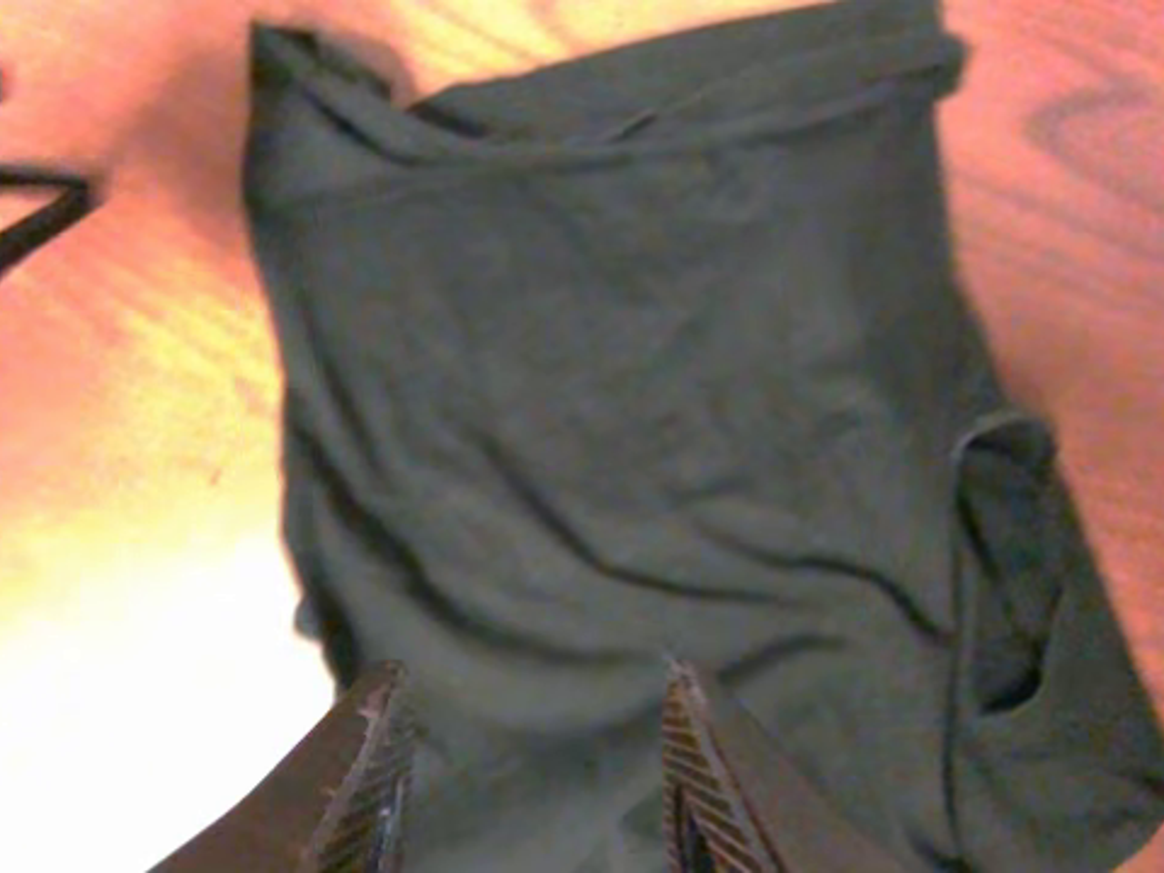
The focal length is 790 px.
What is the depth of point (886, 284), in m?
0.34
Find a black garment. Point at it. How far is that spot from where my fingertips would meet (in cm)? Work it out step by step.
Where the fingertips would meet: pixel (536, 721), depth ≈ 9.5 cm
Black garment: pixel (660, 440), depth ≈ 34.3 cm
Forward = object depth - fingertip depth = 34.3 - 9.5 = 24.8 cm
Right of the fingertips ≈ 5.3 cm
Down from the fingertips ≈ -3.2 cm
Distance = √(forward² + right² + down²) = √(24.8² + 5.3² + (-3.2)²) = 25.6 cm
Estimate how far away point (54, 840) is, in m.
0.35
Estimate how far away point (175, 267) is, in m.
0.39
